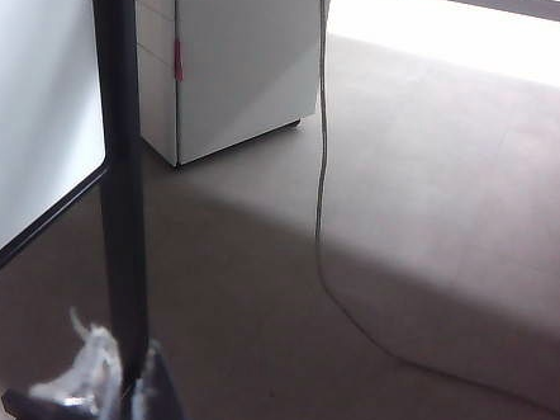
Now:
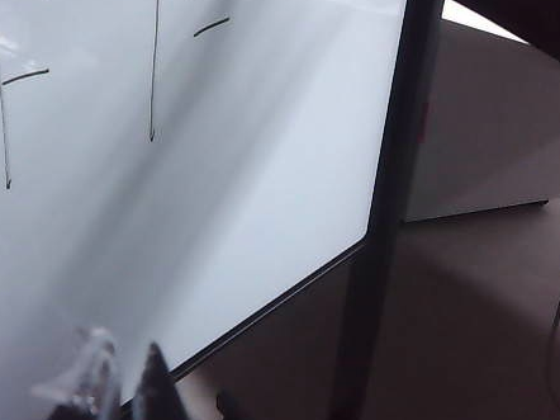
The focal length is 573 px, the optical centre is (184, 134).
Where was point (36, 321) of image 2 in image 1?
out of view
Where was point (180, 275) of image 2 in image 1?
out of view
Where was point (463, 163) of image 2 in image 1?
[222, 96]
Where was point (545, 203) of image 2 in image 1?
[297, 123]
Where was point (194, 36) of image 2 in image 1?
out of view
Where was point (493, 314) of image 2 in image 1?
[269, 231]
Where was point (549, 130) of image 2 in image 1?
[289, 53]
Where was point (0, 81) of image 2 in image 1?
out of view
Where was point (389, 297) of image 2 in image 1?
[176, 240]
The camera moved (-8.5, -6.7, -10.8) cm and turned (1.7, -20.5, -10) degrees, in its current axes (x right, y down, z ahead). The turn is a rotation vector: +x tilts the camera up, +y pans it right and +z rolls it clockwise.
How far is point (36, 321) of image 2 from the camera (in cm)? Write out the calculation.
In image 1: out of view, so can't triangulate
Depth by eye ≈ 36.3 cm
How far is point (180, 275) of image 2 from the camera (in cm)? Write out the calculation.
In image 1: out of view, so can't triangulate
Depth by eye ≈ 44.2 cm
